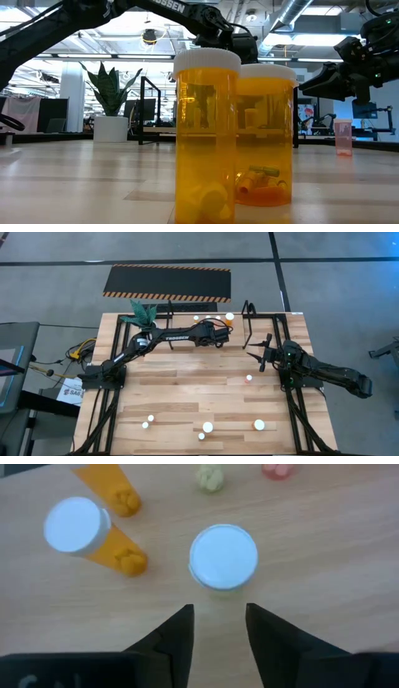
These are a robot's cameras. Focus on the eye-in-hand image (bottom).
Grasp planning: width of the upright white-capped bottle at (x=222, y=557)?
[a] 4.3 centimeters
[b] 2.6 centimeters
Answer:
b
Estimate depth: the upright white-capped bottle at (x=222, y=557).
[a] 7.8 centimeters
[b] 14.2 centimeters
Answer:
a
